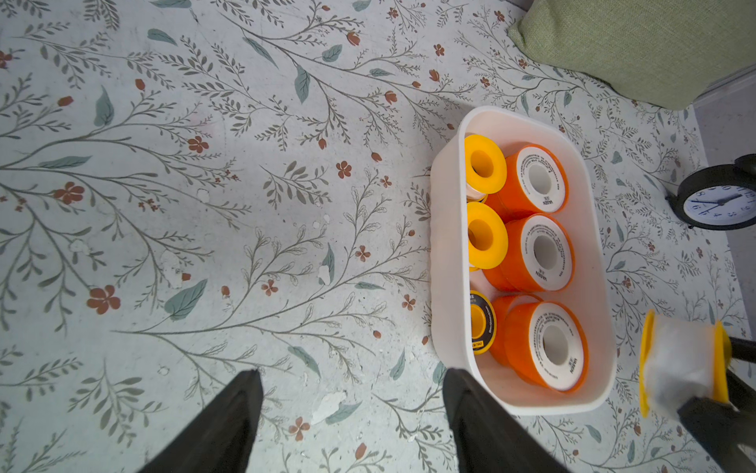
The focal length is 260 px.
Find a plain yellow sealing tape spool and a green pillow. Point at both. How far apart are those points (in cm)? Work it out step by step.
Plain yellow sealing tape spool: at (486, 239), depth ≈ 25.3 cm
Green pillow: at (660, 48), depth ≈ 34.1 cm
Gap in the image plane ≈ 35.1 cm
Depth gap = 34.1 − 25.3 = 8.8 cm
Straight-line distance = √(gap in the image plane² + depth gap²) = √(35.1² + 8.8²) = 36.2 cm
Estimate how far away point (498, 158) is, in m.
0.264
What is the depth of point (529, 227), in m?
0.258
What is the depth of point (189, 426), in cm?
6.8
